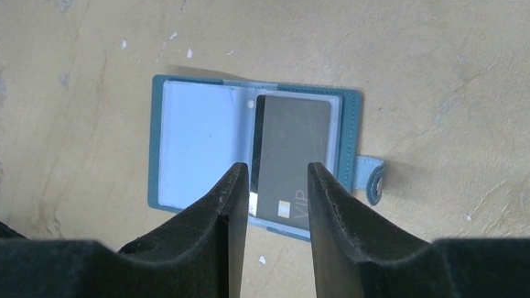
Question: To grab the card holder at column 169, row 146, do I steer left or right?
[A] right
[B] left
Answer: B

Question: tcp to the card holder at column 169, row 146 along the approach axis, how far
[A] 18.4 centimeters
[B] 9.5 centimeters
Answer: B

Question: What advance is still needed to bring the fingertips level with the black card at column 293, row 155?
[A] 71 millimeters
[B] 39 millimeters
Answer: A

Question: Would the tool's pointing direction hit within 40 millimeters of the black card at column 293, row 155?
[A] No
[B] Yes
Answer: A

